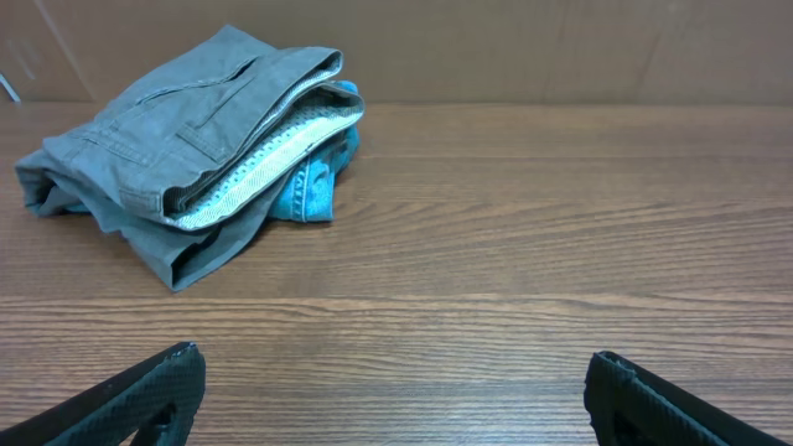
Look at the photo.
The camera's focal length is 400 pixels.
Distance from the end of the fingers to the blue fabric at pixel (304, 202), please. Reply in plain English.
Looks like 28.0 centimetres.
